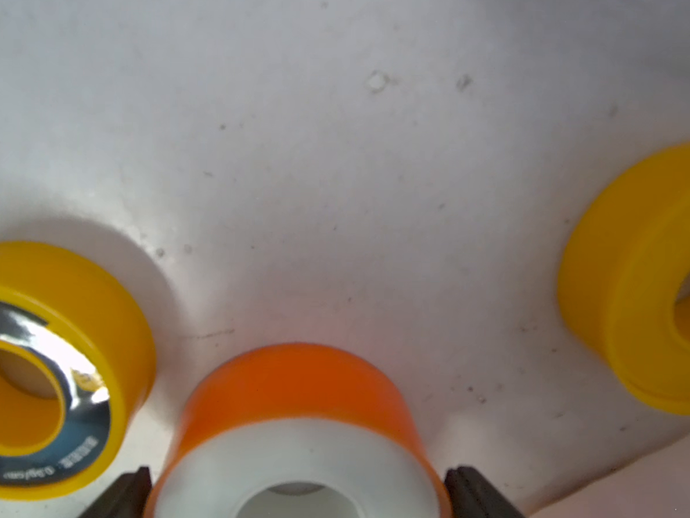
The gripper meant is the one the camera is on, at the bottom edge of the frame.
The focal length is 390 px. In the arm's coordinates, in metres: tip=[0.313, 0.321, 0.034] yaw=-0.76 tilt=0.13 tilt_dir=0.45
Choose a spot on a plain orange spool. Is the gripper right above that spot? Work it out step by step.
Plain orange spool: at (286, 381)
Going straight down, the gripper lands at: (293, 433)
Gap right in the picture ≈ -0.002 m
Gap up in the picture ≈ 0.027 m
Picture right, in the arm's axes = (cos(yaw), sin(yaw)) = (cos(-0.76), sin(-0.76)) = (0.725, -0.689)
Picture up, in the arm's axes = (-sin(yaw), cos(yaw)) = (0.689, 0.725)
Move = gap right × picture right + gap up × picture up = -0.002 × (0.725, -0.689) + 0.027 × (0.689, 0.725) = (0.017, 0.021) m
New position = tip + move = (0.313, 0.321) + (0.017, 0.021) = (0.330, 0.342) m
Distance to move = √(0.017² + 0.021²) = 0.027 m
Lined up (within 0.02 m)? 0.027 ≥ 0.02, so no
